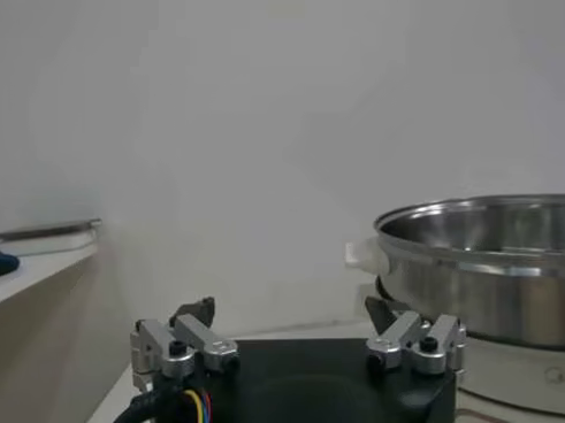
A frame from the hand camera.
| distant one of the spot at (238, 112), the steamer @ (510, 270) | spot at (238, 112) |
| farther one between the spot at (474, 348) and the spot at (521, 104) | spot at (521, 104) |
| the spot at (534, 183) z distance from camera (m) | 0.669 |
